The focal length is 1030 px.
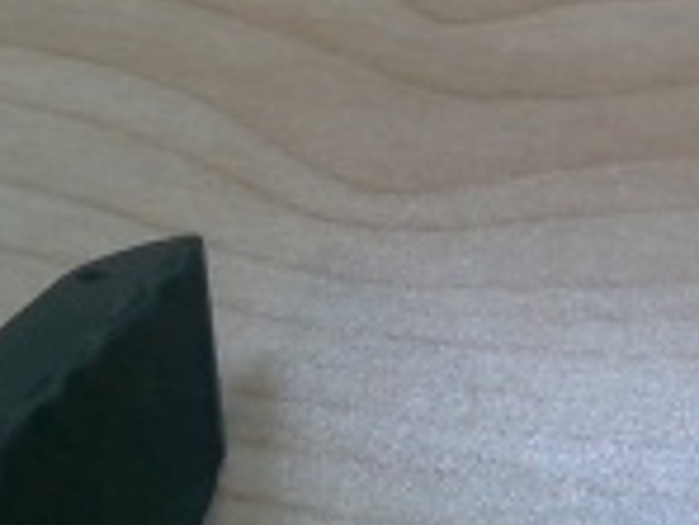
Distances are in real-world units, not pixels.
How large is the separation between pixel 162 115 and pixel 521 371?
2.09 inches

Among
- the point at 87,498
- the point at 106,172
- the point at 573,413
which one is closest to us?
the point at 87,498

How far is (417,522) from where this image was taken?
101 mm

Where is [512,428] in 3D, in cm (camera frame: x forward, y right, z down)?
(10.3, 1.7, 1.7)

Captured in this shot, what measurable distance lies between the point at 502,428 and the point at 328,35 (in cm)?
5.4

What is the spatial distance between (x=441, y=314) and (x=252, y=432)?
0.074 ft

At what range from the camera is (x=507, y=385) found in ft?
0.344

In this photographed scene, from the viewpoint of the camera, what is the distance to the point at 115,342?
0.077 m

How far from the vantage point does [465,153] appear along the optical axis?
0.386 feet

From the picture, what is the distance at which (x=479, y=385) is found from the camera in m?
0.105

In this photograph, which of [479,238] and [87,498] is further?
[479,238]

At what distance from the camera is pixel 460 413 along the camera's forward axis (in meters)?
0.105

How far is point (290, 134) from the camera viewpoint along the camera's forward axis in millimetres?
123

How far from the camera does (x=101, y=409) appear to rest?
75 millimetres

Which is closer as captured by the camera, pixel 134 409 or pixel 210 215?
pixel 134 409

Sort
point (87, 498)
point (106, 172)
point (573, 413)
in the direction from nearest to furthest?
point (87, 498)
point (573, 413)
point (106, 172)

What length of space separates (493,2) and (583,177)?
0.027m

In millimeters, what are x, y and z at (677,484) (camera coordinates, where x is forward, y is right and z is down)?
(97, 32, 22)

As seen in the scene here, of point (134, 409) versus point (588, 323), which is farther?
point (588, 323)

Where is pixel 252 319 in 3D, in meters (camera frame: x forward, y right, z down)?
(0.114, -0.010, 0.006)

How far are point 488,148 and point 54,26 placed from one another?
0.057 meters

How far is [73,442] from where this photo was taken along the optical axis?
0.072m
